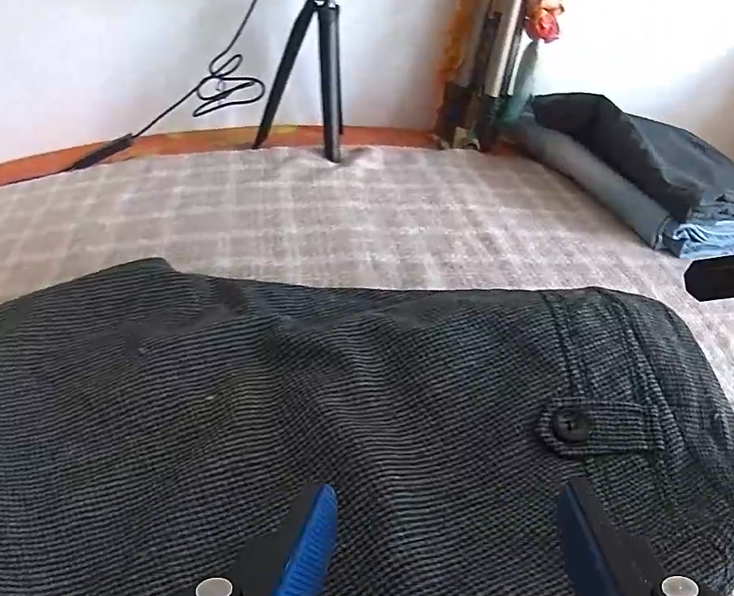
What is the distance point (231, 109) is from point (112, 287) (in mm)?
349

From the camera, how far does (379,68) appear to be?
21.39 inches

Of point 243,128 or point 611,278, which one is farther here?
point 243,128

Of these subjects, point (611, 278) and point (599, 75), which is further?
point (599, 75)

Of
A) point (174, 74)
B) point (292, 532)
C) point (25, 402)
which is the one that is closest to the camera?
point (292, 532)

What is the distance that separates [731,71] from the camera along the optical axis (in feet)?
1.88

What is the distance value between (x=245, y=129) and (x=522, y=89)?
311mm

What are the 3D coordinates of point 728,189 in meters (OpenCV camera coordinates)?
(0.356, -0.122, 0.412)

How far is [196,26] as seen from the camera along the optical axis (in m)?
0.48

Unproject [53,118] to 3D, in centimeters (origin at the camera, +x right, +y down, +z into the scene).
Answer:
(-37.6, -21.8, 49.4)

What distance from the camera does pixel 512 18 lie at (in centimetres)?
45.0

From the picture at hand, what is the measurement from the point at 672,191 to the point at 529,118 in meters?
0.19

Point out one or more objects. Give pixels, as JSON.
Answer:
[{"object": "checked bedspread", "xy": [292, 206]}, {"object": "tripod", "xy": [325, 41]}]

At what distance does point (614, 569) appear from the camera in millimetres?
79

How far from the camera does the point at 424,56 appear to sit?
0.54 meters

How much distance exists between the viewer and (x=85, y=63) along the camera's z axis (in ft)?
1.53

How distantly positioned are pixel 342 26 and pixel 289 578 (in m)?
0.55

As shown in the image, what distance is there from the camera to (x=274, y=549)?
0.278ft
